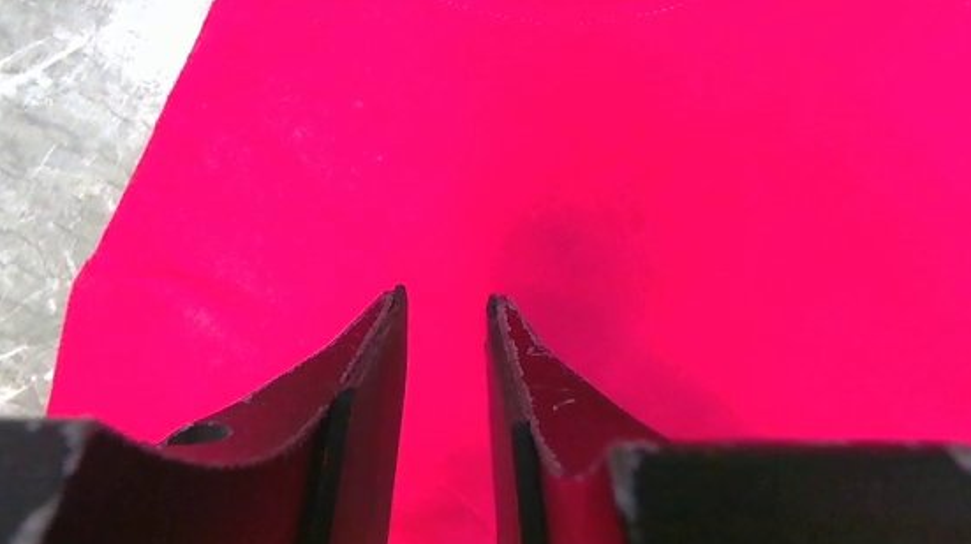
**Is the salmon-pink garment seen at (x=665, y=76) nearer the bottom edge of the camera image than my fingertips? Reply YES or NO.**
NO.

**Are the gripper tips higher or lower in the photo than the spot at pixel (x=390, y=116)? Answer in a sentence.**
The gripper tips are lower in the photo.

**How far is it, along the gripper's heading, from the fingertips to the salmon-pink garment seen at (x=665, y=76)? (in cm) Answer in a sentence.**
Looking down the gripper's axis, the fingertips are behind the salmon-pink garment seen at (x=665, y=76) by 6.4 cm.

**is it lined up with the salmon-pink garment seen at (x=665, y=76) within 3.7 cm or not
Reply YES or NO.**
NO

